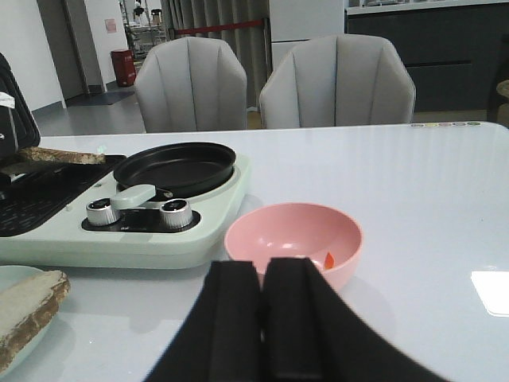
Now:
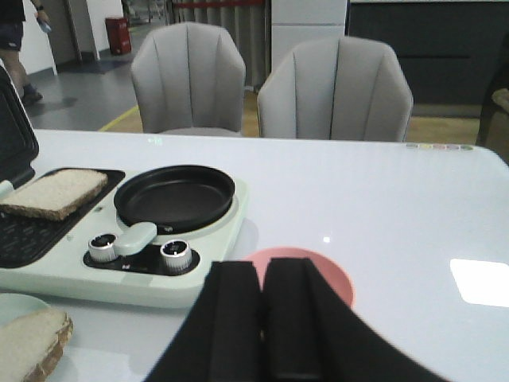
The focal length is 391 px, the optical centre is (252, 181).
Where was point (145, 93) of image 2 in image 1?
[149, 107]
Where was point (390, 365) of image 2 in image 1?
on the gripper
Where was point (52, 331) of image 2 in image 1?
[47, 287]
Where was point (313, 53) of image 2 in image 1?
[312, 53]
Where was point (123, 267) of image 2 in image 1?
[122, 228]
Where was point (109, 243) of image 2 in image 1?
[107, 206]
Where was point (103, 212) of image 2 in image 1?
[103, 187]
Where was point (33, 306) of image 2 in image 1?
[31, 274]
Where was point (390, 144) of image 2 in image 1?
[395, 125]
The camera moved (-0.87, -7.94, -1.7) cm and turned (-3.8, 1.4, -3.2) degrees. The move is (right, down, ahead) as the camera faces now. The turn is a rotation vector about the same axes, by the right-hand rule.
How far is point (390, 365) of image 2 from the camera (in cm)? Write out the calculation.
In image 1: it moves with the camera, so can't triangulate
Estimated depth ~ 6.7 cm
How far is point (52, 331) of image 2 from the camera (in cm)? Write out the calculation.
In image 1: (47, 287)
Lens distortion: small
Without the rotation = (47, 287) rotated by (3.8, -1.4, 3.2) degrees = (33, 249)
Shift in y = 249 - 331 = -82 px
Pixels from centre = 249 - 181 = 68 px
Depth = (focal length * move down - pixels from centre * move ahead) / shift = (391 * (-7.94) - 68 * (-1.7)) / (-82) = (-3104.54 - (-115.6)) / (-82) = -2988.94 / (-82) = 36.5 cm
